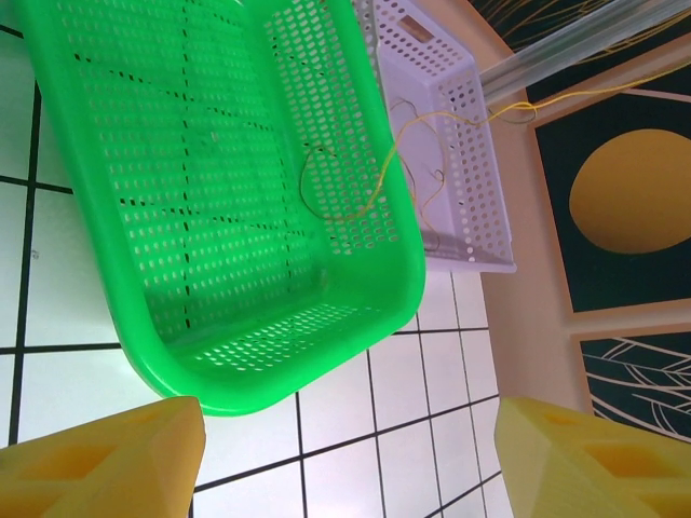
Tell me the along-axis distance from the gripper's tips to the green basket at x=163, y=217.
[A] 22.5 cm [B] 13.6 cm
Answer: A
Which way is the green basket from the gripper, left or right?
[A] left [B] right
Answer: A
